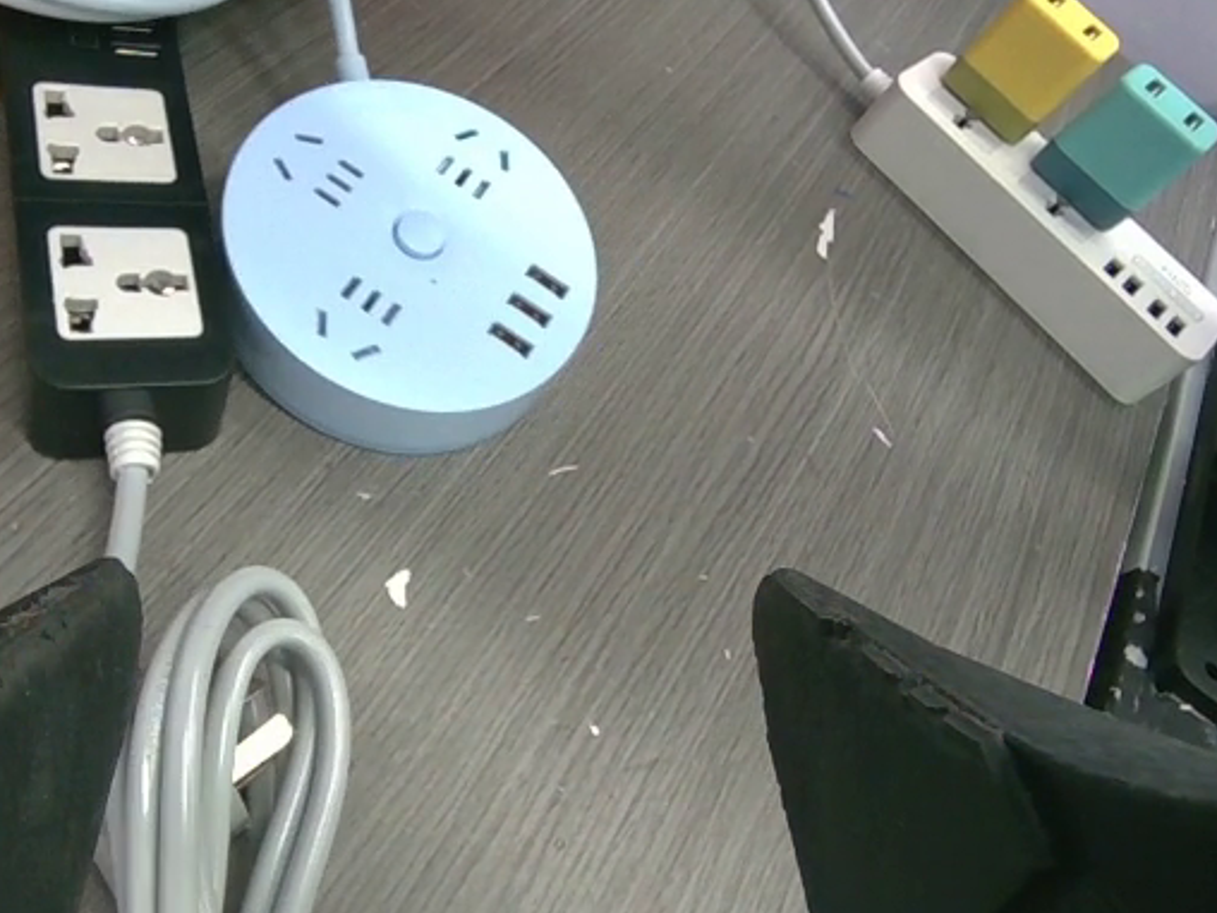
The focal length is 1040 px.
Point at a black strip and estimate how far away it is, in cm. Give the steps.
Pixel: (106, 219)
Edge pixels: (15, 237), (213, 219)
Apparent span = √((213 − 15)² + (237 − 219)²) = 199 px
True span ≈ 4.8 cm
Distance = focal length × true span ÷ apparent span = 1040 × 4.8 ÷ 199 = 25.1 cm
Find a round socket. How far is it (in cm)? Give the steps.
Pixel: (418, 267)
Edge pixels: (244, 138), (543, 390)
Apparent span = √((543 − 244)² + (390 − 138)²) = 391 px
True span ≈ 10.6 cm
Distance = focal length × true span ÷ apparent span = 1040 × 10.6 ÷ 391 = 28.2 cm
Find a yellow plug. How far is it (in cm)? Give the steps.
Pixel: (1040, 51)
Edge pixels: (992, 22), (1070, 100)
Apparent span = √((1070 − 992)² + (100 − 22)²) = 110 px
True span ≈ 4.2 cm
Distance = focal length × true span ÷ apparent span = 1040 × 4.2 ÷ 110 = 39.7 cm
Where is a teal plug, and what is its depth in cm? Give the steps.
Pixel: (1124, 142)
Edge pixels: (1086, 107), (1165, 187)
Apparent span = √((1165 − 1086)² + (187 − 107)²) = 112 px
True span ≈ 4.1 cm
Distance = focal length × true span ÷ apparent span = 1040 × 4.1 ÷ 112 = 38.1 cm
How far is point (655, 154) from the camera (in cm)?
38.7
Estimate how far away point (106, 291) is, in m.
0.250
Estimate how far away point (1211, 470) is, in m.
0.386
